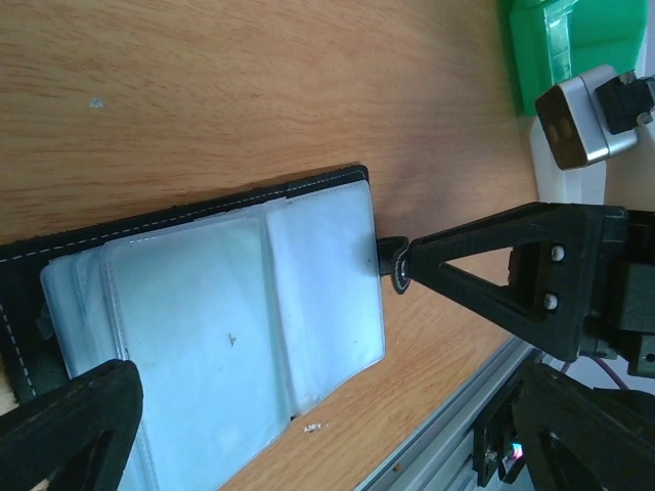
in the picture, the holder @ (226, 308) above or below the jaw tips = above
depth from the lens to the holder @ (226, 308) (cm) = 14
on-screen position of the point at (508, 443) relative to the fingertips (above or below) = below
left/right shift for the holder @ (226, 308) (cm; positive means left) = 3
